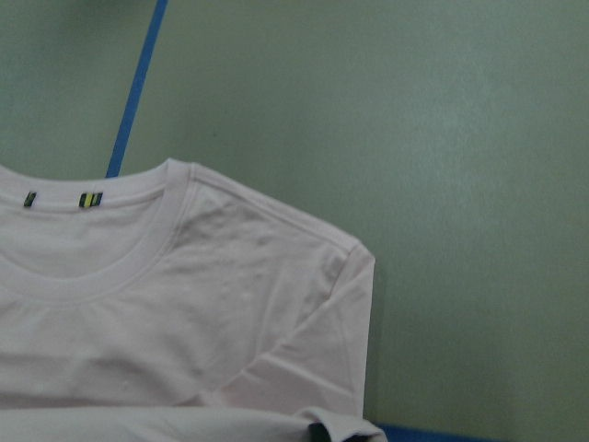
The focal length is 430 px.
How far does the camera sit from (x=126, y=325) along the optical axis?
0.921 feet

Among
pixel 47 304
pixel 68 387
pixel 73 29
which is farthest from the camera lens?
pixel 73 29

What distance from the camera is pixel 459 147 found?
0.302 meters

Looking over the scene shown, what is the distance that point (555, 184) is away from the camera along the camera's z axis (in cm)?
28.7

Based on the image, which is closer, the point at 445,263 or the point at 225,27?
the point at 445,263

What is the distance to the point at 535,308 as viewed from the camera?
0.856ft

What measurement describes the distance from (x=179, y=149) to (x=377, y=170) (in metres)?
0.150

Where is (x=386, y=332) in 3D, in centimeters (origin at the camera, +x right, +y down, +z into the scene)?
(5.6, 7.0, 26.2)

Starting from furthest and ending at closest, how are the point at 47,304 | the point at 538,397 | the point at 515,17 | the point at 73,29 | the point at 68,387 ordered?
the point at 73,29, the point at 515,17, the point at 47,304, the point at 68,387, the point at 538,397

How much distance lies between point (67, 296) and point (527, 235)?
311 millimetres

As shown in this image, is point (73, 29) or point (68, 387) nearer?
point (68, 387)

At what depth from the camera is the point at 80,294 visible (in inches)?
11.48

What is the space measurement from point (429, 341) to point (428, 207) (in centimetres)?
8.8

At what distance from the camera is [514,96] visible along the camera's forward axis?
31.2 cm

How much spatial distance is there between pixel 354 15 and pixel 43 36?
0.898 ft

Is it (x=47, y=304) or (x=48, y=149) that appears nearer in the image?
(x=47, y=304)

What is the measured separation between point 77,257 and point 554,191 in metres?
0.332

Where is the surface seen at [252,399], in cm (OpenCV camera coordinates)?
(-2.6, 10.8, 25.5)

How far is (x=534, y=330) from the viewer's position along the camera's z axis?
257mm

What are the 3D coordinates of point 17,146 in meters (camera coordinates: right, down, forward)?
(-0.222, -0.058, 0.339)

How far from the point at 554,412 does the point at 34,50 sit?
475mm

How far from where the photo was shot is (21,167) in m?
0.332

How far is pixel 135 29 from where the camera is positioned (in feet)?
1.210
